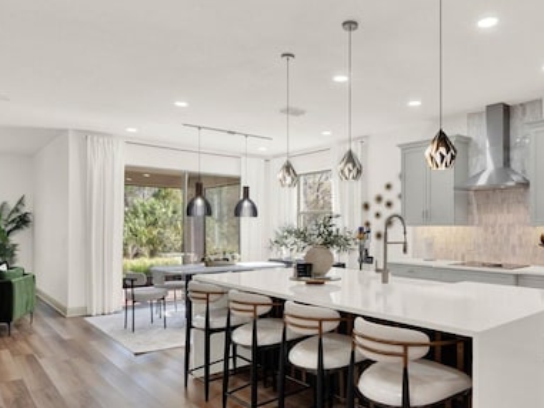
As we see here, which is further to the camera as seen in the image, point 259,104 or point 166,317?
point 166,317

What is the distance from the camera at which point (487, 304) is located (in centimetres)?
234

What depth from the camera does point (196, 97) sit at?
5380 mm

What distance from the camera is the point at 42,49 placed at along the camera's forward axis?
13.4ft

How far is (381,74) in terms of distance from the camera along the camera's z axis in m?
4.32

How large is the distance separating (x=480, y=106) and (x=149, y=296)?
4823 mm

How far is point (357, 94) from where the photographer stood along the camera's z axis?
4.99m

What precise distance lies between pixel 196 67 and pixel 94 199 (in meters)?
3.84

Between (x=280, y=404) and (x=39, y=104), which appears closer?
(x=280, y=404)

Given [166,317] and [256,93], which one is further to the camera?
[166,317]

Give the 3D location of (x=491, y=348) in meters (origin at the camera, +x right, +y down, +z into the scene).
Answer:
(0.95, 0.63, 1.83)

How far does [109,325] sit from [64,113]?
112 inches

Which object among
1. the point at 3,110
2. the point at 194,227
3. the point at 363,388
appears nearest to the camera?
the point at 363,388

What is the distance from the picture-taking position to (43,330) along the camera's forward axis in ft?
20.7

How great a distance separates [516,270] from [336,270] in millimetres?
1852

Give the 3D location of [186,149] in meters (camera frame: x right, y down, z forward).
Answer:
(-1.49, -0.96, 8.53)

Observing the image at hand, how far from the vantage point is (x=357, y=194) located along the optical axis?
705cm

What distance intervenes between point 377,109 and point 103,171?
4.42m

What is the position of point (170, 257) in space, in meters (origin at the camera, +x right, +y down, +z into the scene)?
(-1.80, 0.99, 8.54)

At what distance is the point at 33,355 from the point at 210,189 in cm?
460

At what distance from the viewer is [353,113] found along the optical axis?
19.0 ft

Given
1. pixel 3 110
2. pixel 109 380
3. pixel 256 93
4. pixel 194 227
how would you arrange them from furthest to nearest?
pixel 194 227, pixel 3 110, pixel 256 93, pixel 109 380

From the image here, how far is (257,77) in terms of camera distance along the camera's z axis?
179 inches
